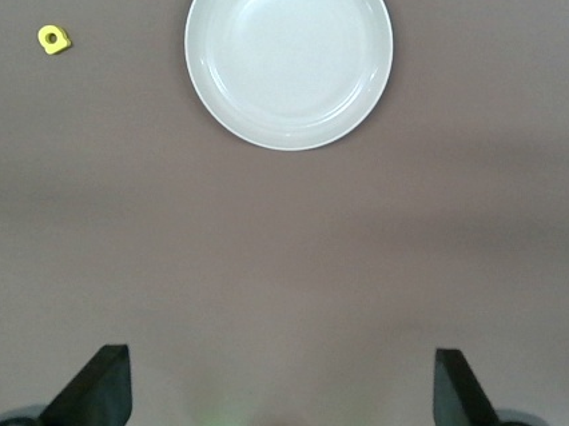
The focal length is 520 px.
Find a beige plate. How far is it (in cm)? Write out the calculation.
Position in the image: (289, 46)
Edge pixels: (184, 44), (393, 44)
Apparent size = 393 - 184 = 209 px
True size ≈ 19.9 cm
Distance from the camera = focal length · true size / apparent size = 520 · 19.9 / 209 = 49.5 cm
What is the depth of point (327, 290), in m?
0.600
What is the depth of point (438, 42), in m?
0.516
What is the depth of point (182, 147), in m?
0.547
